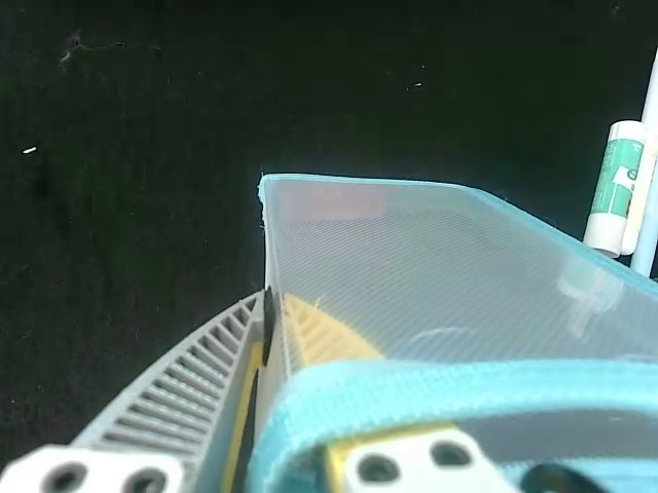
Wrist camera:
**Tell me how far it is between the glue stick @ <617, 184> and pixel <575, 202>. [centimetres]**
3.6

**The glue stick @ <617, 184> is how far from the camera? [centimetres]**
27.3

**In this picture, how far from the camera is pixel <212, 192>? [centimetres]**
34.7

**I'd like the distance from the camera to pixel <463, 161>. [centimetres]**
32.1

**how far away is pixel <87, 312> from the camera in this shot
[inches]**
13.5

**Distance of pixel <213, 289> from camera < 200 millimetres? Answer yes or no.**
no

